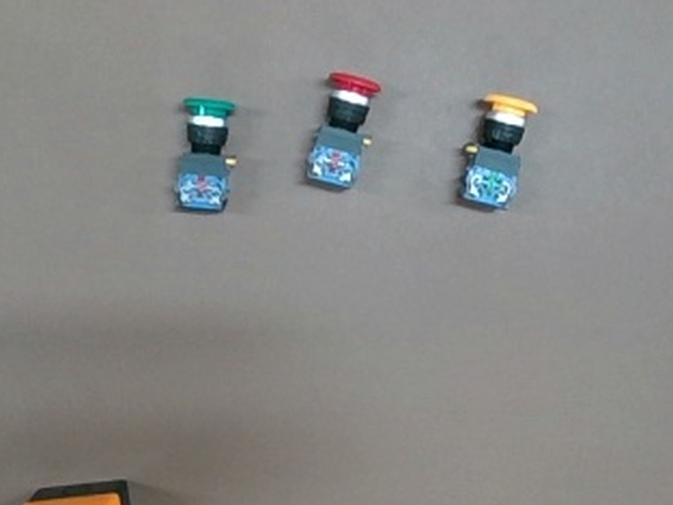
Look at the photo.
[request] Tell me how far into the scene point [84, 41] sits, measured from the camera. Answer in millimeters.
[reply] Roughly 606 mm.
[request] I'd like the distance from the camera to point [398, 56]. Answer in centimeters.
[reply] Estimated at 61.5 cm.
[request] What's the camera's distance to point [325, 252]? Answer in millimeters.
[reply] About 622 mm.
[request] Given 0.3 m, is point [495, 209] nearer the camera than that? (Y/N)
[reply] N
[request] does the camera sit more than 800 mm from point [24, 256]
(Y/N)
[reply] N
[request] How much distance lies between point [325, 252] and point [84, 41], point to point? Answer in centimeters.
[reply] Close to 23.1 cm.
